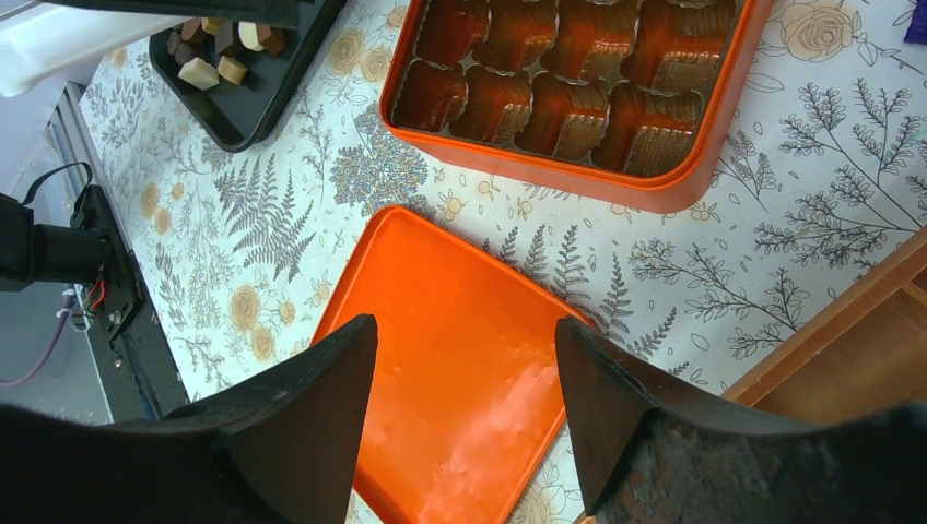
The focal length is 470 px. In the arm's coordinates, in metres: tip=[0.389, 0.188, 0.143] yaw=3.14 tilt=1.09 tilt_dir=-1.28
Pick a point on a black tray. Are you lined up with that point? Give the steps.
Black tray: at (236, 111)
Spot straight below the gripper: (585, 329)
Error right in the image ≈ -0.328 m
Error up in the image ≈ 0.211 m
Image right, in the arm's axes = (cos(yaw), sin(yaw)) = (cos(3.14), sin(3.14)) = (-1.000, 0.002)
Image up, in the arm's axes = (-sin(yaw), cos(yaw)) = (-0.002, -1.000)
Move = error right * image right + error up * image up = -0.328 * (-1.000, 0.002) + 0.211 * (-0.002, -1.000) = (0.328, -0.212) m
New position = tip + move = (0.389, 0.188) + (0.328, -0.212) = (0.717, -0.024) m
Distance to move = sqrt(0.328^2 + (-0.212)^2) = 0.391 m
Lined up (within 0.02 m)? 0.391 >= 0.02, so no
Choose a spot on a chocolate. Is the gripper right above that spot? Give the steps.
Chocolate: at (271, 40)
Spot straight below the gripper: (585, 329)
Error right in the image ≈ -0.264 m
Error up in the image ≈ 0.258 m
Image right, in the arm's axes = (cos(yaw), sin(yaw)) = (cos(3.14), sin(3.14)) = (-1.000, 0.002)
Image up, in the arm's axes = (-sin(yaw), cos(yaw)) = (-0.002, -1.000)
Move = error right * image right + error up * image up = -0.264 * (-1.000, 0.002) + 0.258 * (-0.002, -1.000) = (0.263, -0.259) m
New position = tip + move = (0.389, 0.188) + (0.263, -0.259) = (0.652, -0.071) m
Distance to move = sqrt(0.263^2 + (-0.259)^2) = 0.369 m
Lined up (within 0.02 m)? 0.369 >= 0.02, so no
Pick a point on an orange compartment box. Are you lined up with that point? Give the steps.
Orange compartment box: at (571, 95)
Spot straight below the gripper: (585, 329)
Error right in the image ≈ 0.005 m (measured in the arm's xy plane; from this camera angle, the point appears left of the landing spot)
Error up in the image ≈ 0.129 m
Image right, in the arm's axes = (cos(yaw), sin(yaw)) = (cos(3.14), sin(3.14)) = (-1.000, 0.002)
Image up, in the arm's axes = (-sin(yaw), cos(yaw)) = (-0.002, -1.000)
Move = error right * image right + error up * image up = 0.005 * (-1.000, 0.002) + 0.129 * (-0.002, -1.000) = (-0.005, -0.129) m
New position = tip + move = (0.389, 0.188) + (-0.005, -0.129) = (0.384, 0.059) m
Distance to move = sqrt((-0.005)^2 + (-0.129)^2) = 0.129 m
Lined up (within 0.02 m)? 0.129 >= 0.02, so no
